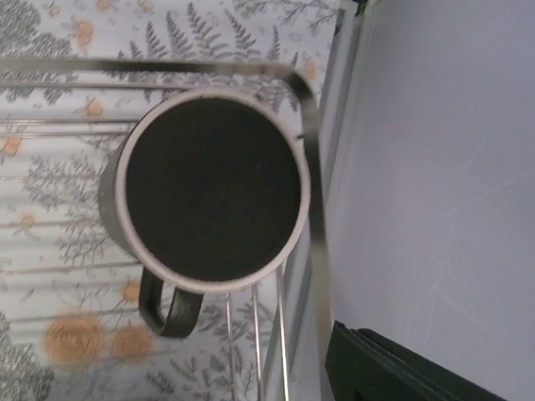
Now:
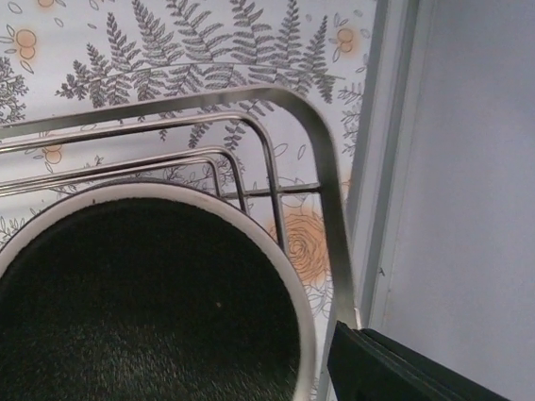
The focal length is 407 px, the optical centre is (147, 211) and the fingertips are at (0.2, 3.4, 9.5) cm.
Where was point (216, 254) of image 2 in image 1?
[259, 136]
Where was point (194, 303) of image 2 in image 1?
[244, 164]
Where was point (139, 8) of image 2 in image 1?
[170, 22]
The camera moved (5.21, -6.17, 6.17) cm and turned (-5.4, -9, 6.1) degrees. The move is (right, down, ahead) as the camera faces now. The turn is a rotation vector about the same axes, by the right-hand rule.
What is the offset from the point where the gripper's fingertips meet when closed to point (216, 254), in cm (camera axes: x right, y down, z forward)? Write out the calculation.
Match in image 1: (259, 136)
Lens distortion: small
Without the rotation = (259, 136) rotated by (5.4, 9, -6.1) degrees = (323, 74)
Disparity in y = 74 − 254 = -180 px
Pixels from centre = 74 − 211 = -137 px
Depth = (focal length × move down − pixels from centre × move ahead) / disparity = (407 × (-6.17) − (-137) × 6.17) / (-180) = (-2511.19 − (-845.29)) / (-180) = -1665.9 / (-180) = 9.3 cm
Right of the camera = (x − centre x) × depth / focal length = (216 − 147) × 9.3 / 407 = 1.6 cm
Down from the camera = (y − centre y) × depth / focal length = (254 − 211) × 9.3 / 407 = 1.0 cm
Offset = (right, down, depth) − fingertips = (1.6, 1.0, 9.3) − (0.2, 3.4, 9.5) = (1.4, -2.4, -0.2) cm
If I closed now, would that point be between the fingertips? no
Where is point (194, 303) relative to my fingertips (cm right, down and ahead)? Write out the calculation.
Match in image 1: (244, 164)
Lens distortion: small
Without the rotation = (244, 164) rotated by (5.4, 9, -6.1) degrees = (309, 107)
Disparity in y = 107 − 303 = -196 px
Pixels from centre = 107 − 211 = -104 px
Depth = (focal length × move down − pixels from centre × move ahead) / disparity = (407 × (-6.17) − (-104) × 6.17) / (-196) = (-2511.19 − (-641.68)) / (-196) = -1869.51 / (-196) = 9.5 cm
Right of the camera = (x − centre x) × depth / focal length = (194 − 147) × 9.5 / 407 = 1.1 cm
Down from the camera = (y − centre y) × depth / focal length = (303 − 211) × 9.5 / 407 = 2.1 cm
Offset = (right, down, depth) − fingertips = (1.1, 2.1, 9.5) − (0.2, 3.4, 9.5) = (0.9, -1.3, 0.0) cm
If I closed now, would that point be between the fingertips? maybe
